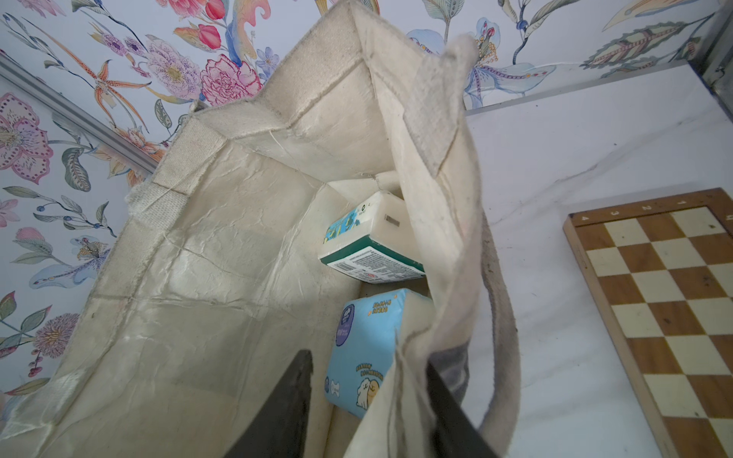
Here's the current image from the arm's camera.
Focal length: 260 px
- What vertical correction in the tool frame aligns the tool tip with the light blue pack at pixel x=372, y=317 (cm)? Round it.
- Go 10 centimeters down.
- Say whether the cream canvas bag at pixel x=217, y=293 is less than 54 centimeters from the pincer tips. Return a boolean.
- True
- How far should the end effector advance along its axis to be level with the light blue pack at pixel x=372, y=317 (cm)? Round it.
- 12 centimeters in the pointing direction.
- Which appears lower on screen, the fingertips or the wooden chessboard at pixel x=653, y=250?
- The fingertips are lower in the camera image.
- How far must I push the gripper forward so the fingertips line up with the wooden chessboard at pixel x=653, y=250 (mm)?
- Looks like 145 millimeters.
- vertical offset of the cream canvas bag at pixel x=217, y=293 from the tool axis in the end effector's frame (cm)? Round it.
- Shift 10 centimeters down.
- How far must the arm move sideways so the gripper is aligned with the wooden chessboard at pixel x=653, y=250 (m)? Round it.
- 0.28 meters to the right, approximately.
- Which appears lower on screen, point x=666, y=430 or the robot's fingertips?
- Point x=666, y=430 is lower in the picture.
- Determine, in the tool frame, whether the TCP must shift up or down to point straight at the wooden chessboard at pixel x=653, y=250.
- The gripper should go down.
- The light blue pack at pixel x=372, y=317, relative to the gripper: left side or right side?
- Right, no doubt.
